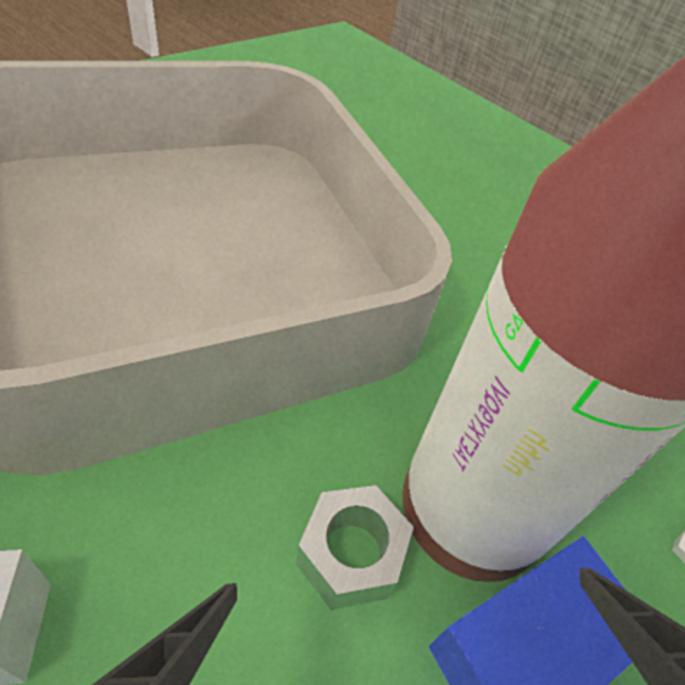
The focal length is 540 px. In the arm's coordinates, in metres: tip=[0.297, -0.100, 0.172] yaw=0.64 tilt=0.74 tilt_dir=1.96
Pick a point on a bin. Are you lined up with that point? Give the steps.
Bin: at (163, 249)
Spot straight below the gripper: (362, 653)
Gap right in the image ≈ -0.118 m
Gap up in the image ≈ 0.201 m
Image right, in the arm's axes = (cos(yaw), sin(yaw)) = (cos(0.64), sin(0.64)) = (0.802, 0.597)
Image up, in the arm's axes = (-sin(yaw), cos(yaw)) = (-0.597, 0.802)
Move = gap right * image right + gap up * image up = -0.118 * (0.802, 0.597) + 0.201 * (-0.597, 0.802) = (-0.215, 0.091) m
Target = tip + move = (0.297, -0.100) + (-0.215, 0.091) = (0.082, -0.009) m
Distance to move = sqrt((-0.215)^2 + 0.091^2) = 0.233 m
Lined up (within 0.02 m)? 0.233 >= 0.02, so no
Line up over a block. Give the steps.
Block: at (536, 633)
Spot straight below the gripper: (362, 653)
Gap right in the image ≈ 0.056 m
Gap up in the image ≈ 0.001 m
Image right, in the arm's axes = (cos(yaw), sin(yaw)) = (cos(0.64), sin(0.64)) = (0.802, 0.597)
Image up, in the arm's axes = (-sin(yaw), cos(yaw)) = (-0.597, 0.802)
Move = gap right * image right + gap up * image up = 0.056 * (0.802, 0.597) + 0.001 * (-0.597, 0.802) = (0.044, 0.034) m
Target = tip + move = (0.297, -0.100) + (0.044, 0.034) = (0.341, -0.066) m
Distance to move = sqrt(0.044^2 + 0.034^2) = 0.056 m
Lined up before the move (within 0.02 m)? 0.056 >= 0.02, so no
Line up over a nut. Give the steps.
Nut: at (369, 518)
Spot straight below the gripper: (362, 653)
Gap right in the image ≈ 0.000 m
Gap up in the image ≈ 0.046 m
Image right, in the arm's axes = (cos(yaw), sin(yaw)) = (cos(0.64), sin(0.64)) = (0.802, 0.597)
Image up, in the arm's axes = (-sin(yaw), cos(yaw)) = (-0.597, 0.802)
Move = gap right * image right + gap up * image up = 0.000 * (0.802, 0.597) + 0.046 * (-0.597, 0.802) = (-0.027, 0.037) m
Target = tip + move = (0.297, -0.100) + (-0.027, 0.037) = (0.270, -0.063) m
Distance to move = sqrt((-0.027)^2 + 0.037^2) = 0.046 m
Lined up before the move (within 0.02 m)? 0.046 >= 0.02, so no
